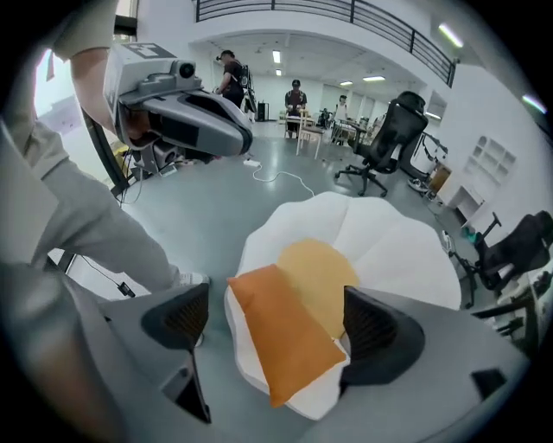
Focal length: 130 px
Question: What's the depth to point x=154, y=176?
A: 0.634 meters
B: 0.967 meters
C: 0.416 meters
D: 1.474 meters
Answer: D

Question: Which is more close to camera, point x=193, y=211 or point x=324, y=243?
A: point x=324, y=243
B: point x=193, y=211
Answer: A

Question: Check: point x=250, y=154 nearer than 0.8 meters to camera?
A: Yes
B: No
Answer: B

